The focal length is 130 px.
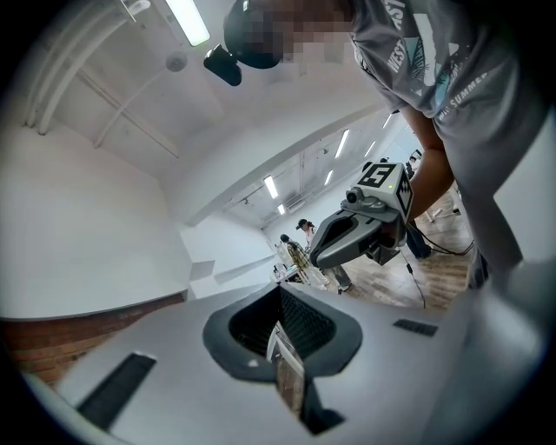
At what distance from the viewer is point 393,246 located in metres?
0.157

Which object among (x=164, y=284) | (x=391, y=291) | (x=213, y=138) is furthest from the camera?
(x=213, y=138)

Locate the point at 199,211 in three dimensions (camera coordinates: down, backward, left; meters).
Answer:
(-0.104, -1.388, 0.915)

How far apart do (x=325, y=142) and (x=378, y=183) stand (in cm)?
391.9

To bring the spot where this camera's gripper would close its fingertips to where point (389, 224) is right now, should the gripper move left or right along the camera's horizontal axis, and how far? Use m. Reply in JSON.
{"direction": "right", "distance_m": 0.145}

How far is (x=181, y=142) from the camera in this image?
148.9 cm

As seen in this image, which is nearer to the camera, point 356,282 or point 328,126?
point 328,126

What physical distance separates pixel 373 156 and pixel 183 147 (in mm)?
7222

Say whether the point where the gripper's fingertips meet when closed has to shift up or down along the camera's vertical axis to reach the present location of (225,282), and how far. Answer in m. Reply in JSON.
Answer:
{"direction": "down", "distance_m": 0.943}

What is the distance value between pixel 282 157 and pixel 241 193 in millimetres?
1954

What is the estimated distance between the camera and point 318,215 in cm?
536.5

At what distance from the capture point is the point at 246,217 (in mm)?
4433

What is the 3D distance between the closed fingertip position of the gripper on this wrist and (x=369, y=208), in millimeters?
159

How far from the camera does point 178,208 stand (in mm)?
1418

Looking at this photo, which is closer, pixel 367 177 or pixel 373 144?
pixel 367 177

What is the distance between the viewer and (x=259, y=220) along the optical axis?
5.190m

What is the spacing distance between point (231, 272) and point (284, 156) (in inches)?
81.68

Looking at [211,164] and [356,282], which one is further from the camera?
[356,282]

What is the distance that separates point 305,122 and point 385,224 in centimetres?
175.7

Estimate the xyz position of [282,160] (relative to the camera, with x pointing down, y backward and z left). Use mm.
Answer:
(-724, -1493, -53)

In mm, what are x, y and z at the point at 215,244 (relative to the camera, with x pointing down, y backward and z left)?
(409, -2080, 1073)

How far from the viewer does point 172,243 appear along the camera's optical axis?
47.01 inches

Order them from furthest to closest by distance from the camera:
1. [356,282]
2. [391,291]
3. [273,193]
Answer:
1. [273,193]
2. [356,282]
3. [391,291]

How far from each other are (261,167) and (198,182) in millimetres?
806

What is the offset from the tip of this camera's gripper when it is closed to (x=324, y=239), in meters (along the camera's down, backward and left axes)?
(-0.026, -0.077, -0.060)

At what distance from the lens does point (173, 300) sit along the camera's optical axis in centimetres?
95.3

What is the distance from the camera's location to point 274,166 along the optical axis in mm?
1496
